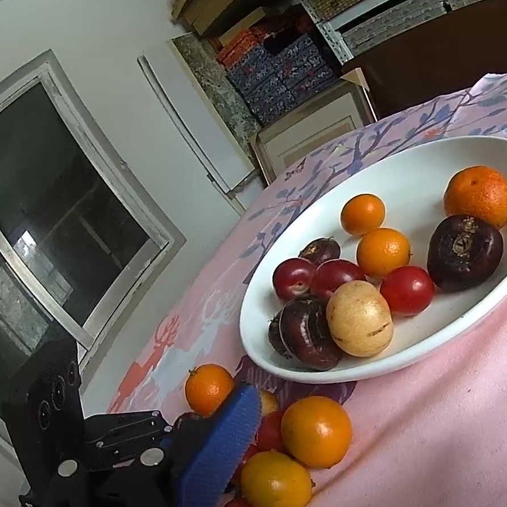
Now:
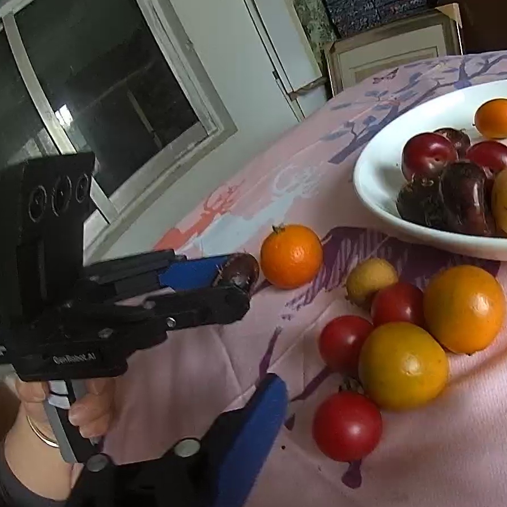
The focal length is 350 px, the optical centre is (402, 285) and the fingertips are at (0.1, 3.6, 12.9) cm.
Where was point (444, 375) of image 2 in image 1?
[308, 487]
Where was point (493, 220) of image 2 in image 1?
[334, 346]
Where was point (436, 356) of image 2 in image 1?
[294, 475]
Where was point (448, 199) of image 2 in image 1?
[286, 340]
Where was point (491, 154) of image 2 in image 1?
[331, 276]
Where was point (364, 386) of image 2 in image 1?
[248, 500]
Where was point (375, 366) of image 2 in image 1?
[249, 487]
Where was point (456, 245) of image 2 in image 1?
[304, 379]
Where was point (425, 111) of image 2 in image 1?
[303, 221]
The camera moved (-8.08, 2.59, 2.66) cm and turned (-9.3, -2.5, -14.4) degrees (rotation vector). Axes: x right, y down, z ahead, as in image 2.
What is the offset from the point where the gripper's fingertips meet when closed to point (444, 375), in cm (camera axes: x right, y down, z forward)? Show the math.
Match in image 1: (308, 487)
Lens distortion: too large to triangulate
Estimated depth ≈ 13.9 cm
Right of the camera ≈ 1.8 cm
Down from the camera ≈ 3.7 cm
Offset = (right, down, depth) − fingertips = (1.8, 3.7, 13.9) − (0.1, 3.6, 12.9) = (1.7, 0.1, 1.0) cm
Between the fingers? maybe
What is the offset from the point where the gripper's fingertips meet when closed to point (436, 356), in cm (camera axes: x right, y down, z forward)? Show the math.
Match in image 1: (294, 475)
Lens distortion: too large to triangulate
Estimated depth ≈ 13.7 cm
Right of the camera = (x − centre x) × depth ÷ focal length = (436 − 402) × 13.7 ÷ 350 = 1.3 cm
Down from the camera = (y − centre y) × depth ÷ focal length = (356 − 285) × 13.7 ÷ 350 = 2.8 cm
Offset = (right, down, depth) − fingertips = (1.3, 2.8, 13.7) − (0.1, 3.6, 12.9) = (1.2, -0.8, 0.8) cm
Between the fingers? maybe
